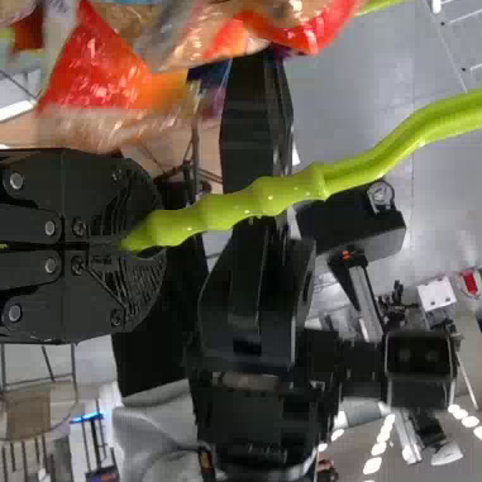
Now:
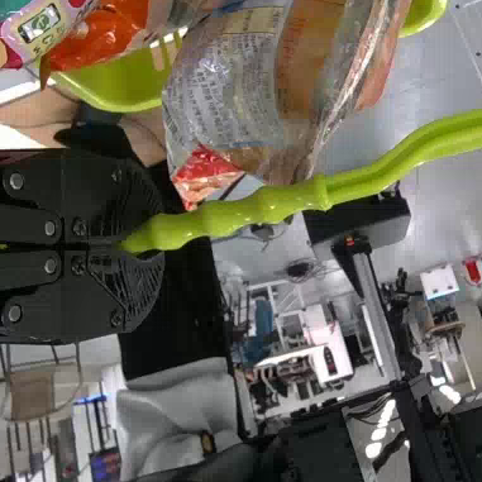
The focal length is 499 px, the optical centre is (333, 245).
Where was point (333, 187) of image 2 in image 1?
moved
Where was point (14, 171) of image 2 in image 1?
on the gripper
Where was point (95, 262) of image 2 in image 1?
on the gripper
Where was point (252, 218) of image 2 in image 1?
moved
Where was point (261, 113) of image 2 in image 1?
moved
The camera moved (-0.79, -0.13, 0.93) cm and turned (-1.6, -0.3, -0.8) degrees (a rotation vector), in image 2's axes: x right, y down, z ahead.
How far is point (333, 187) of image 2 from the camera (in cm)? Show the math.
In image 1: it moved, so can't triangulate
Depth ≈ 15.5 cm
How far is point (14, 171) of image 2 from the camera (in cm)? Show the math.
In image 1: it moves with the camera, so can't triangulate
Depth ≈ 12.5 cm
